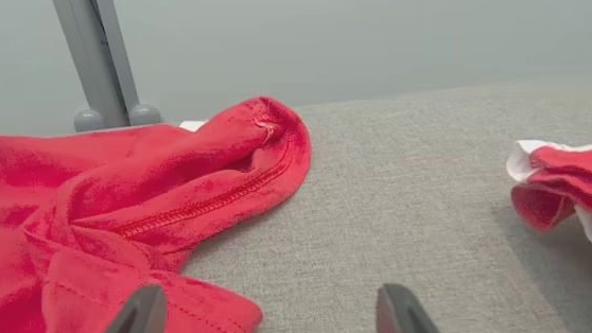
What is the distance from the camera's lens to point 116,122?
2.246ft

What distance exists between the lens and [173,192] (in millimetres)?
222

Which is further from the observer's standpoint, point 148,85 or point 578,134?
point 148,85

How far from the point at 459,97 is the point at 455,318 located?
20.8cm

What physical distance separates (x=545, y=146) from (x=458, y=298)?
0.071m

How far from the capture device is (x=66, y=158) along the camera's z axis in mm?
279

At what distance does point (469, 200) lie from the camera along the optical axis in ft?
0.838

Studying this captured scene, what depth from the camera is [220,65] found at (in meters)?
0.659

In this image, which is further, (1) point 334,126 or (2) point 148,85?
(2) point 148,85

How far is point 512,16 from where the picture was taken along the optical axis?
66.7cm

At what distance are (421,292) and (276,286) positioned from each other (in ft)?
0.186

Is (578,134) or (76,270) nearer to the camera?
(76,270)

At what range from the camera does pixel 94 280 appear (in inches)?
6.58

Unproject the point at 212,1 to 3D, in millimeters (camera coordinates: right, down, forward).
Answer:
(-96, -183, 622)

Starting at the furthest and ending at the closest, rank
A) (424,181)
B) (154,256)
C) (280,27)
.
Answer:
(280,27)
(424,181)
(154,256)

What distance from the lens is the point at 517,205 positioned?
0.227 metres

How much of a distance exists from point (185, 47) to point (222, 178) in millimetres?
445

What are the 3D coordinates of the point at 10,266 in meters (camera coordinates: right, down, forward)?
(-0.112, 0.038, 0.194)

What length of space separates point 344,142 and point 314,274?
0.122 meters

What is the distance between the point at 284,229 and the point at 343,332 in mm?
67

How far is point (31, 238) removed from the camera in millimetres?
188

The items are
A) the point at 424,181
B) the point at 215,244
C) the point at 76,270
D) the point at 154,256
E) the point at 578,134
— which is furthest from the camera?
the point at 578,134

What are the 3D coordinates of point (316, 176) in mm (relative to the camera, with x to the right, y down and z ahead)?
(10, 6, 278)
